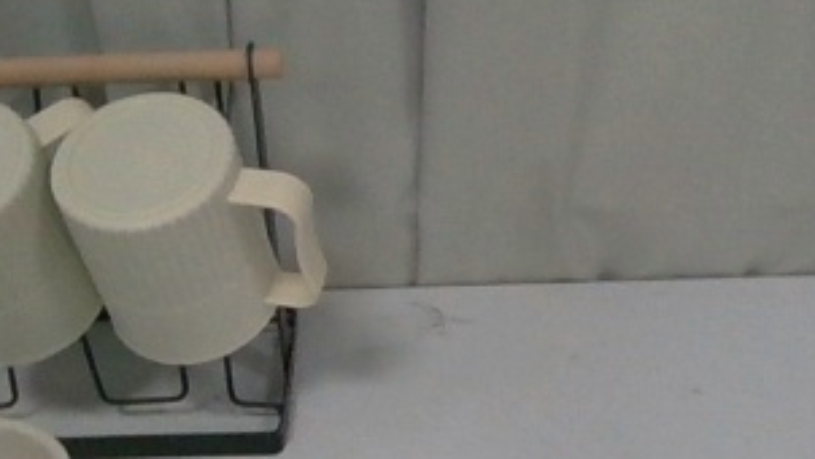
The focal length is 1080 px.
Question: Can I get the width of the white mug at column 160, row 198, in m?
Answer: 0.089

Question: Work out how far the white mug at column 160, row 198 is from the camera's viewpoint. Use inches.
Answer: 16.4

